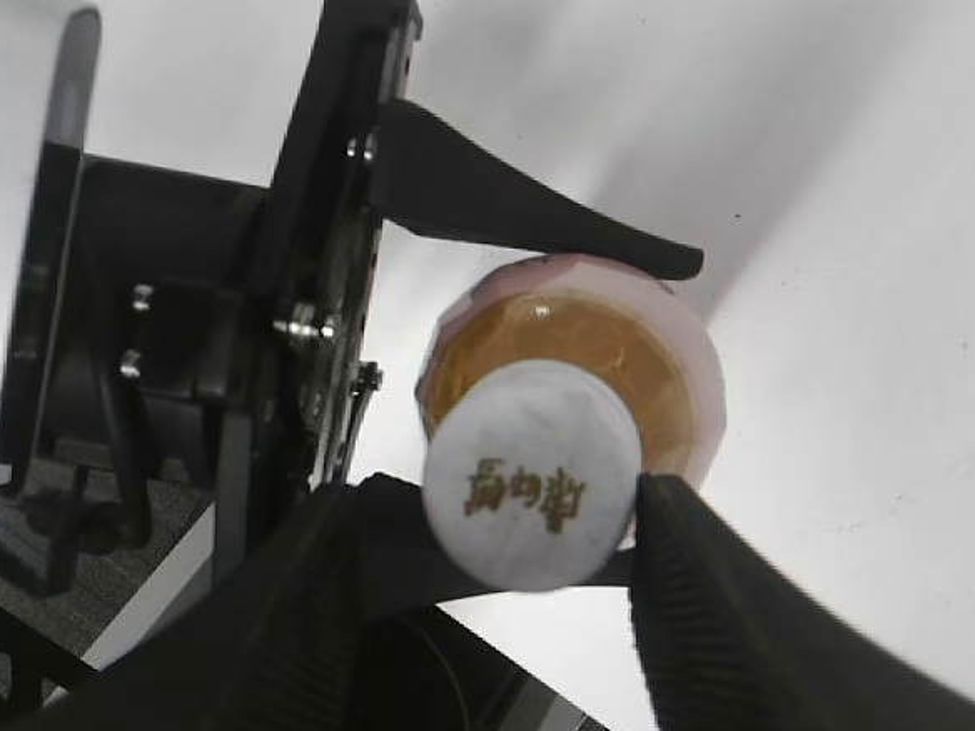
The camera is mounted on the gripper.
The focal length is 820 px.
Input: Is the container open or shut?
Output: It looks shut, with its top in place.
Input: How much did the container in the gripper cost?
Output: Can't tell from the photo.
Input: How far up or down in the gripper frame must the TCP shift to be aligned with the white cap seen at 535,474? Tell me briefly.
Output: Moving 0.6 inches up aligns it.
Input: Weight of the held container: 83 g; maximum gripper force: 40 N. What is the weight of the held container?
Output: The held container weighs 83 g.
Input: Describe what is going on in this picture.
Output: A black mechanical gripper is around a container with an amber and pale pink body and a round white top marked with gold-brown characters. Behind it is a mostly plain white surface with a few small dark specks. Some darker, grey material shows at the lower left.
